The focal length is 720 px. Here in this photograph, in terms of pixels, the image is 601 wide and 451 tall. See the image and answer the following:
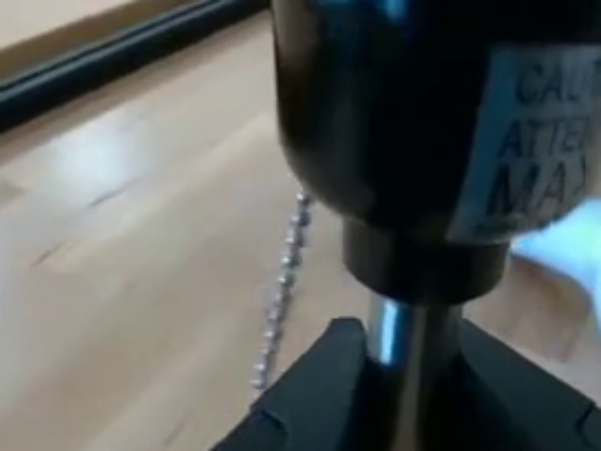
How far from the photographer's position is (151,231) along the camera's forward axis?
33.7 centimetres

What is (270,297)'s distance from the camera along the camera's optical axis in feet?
1.00

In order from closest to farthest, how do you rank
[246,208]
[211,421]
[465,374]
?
[465,374]
[211,421]
[246,208]

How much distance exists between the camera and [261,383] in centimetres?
26.7

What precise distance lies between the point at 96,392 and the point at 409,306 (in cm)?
20.4

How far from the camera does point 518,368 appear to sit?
0.09 metres

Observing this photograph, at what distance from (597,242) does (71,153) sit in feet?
0.88

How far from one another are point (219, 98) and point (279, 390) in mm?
382

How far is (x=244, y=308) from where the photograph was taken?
0.982 ft

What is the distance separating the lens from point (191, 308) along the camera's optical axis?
298 mm

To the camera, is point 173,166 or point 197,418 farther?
point 173,166

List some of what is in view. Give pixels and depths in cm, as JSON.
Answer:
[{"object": "black socket", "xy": [460, 25], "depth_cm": 6.2}]

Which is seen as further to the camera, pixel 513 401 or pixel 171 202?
pixel 171 202

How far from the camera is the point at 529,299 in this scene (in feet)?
1.02

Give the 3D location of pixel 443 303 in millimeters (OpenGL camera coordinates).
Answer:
(17, -9, -82)

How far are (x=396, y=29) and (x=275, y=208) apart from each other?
0.29m

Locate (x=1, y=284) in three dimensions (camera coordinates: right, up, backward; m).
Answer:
(-0.124, -0.024, -0.304)

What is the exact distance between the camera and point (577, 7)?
61 mm
